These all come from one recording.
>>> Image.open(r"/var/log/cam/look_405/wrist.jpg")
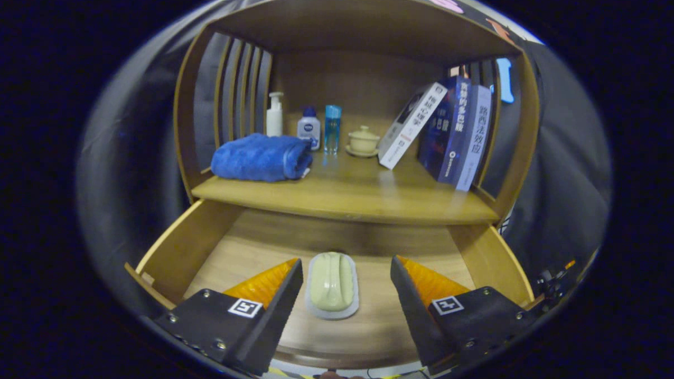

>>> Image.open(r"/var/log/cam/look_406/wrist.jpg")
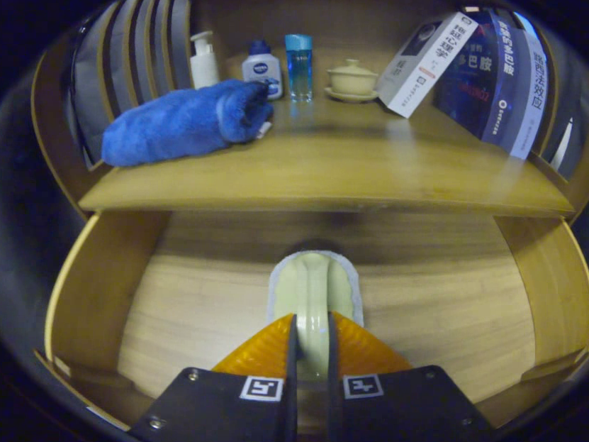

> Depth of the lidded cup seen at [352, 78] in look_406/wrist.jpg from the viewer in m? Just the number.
0.262
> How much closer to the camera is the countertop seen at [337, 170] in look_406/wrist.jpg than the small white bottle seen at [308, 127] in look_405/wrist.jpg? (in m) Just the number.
0.286
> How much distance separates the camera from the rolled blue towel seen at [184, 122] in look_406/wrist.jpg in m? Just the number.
0.158
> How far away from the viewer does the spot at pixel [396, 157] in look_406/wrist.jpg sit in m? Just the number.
0.176
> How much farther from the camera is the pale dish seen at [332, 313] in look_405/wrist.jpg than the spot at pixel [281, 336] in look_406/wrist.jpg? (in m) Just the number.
0.077
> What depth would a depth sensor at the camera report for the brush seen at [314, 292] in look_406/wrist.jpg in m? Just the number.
0.136
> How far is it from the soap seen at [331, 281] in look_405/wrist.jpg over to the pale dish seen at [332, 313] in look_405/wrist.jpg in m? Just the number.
0.054
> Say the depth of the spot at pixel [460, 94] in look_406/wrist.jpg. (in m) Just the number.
0.229
